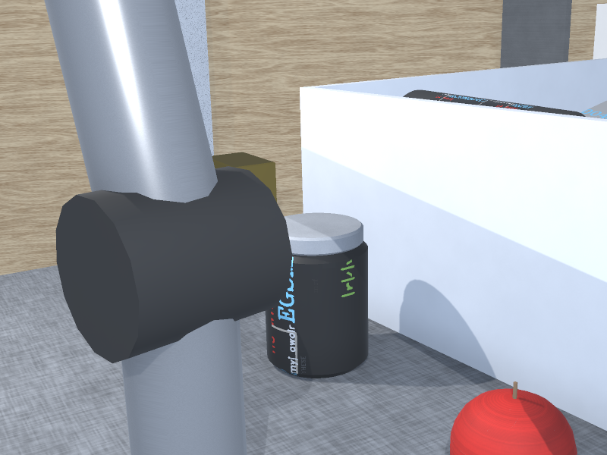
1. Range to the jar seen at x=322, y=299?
About 61.5 centimeters
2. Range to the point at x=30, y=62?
About 330.2 centimeters
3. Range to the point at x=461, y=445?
About 45.5 centimeters
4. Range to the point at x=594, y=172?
About 52.0 centimeters
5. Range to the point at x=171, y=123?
About 34.5 centimeters
